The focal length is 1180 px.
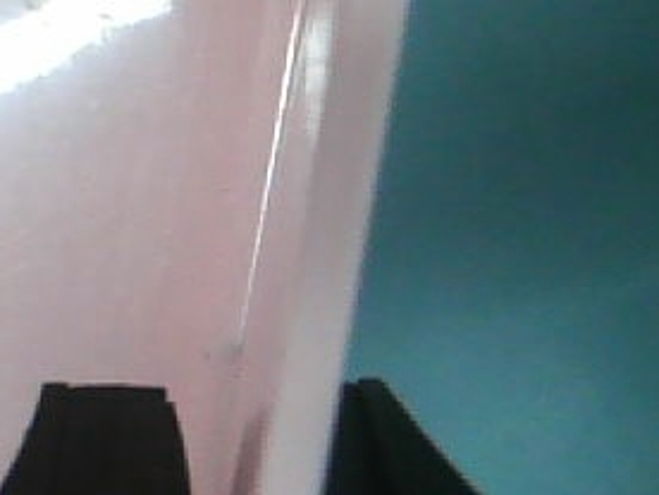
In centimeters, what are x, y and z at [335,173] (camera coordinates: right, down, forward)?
(0.1, -0.8, 12.4)

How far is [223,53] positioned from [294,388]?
0.115 metres

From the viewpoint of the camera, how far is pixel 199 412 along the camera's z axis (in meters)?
0.177

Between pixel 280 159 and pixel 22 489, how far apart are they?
0.097 m

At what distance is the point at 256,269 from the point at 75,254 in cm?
14.7

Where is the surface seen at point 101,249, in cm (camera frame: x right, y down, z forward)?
(-6.2, 0.1, 31.8)

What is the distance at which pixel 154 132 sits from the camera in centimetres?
25.9

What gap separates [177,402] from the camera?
0.182m

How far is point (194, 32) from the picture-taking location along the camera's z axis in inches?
9.01

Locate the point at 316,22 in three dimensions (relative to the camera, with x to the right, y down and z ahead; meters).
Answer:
(-0.002, -0.036, 0.189)

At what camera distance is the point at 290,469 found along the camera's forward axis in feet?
0.324

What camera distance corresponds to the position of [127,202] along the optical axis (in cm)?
30.7

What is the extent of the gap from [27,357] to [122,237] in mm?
41

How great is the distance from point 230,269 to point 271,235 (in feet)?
0.045

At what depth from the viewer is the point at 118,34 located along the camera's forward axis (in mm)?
296

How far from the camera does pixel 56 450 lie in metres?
0.101

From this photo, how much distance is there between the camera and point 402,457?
0.327ft
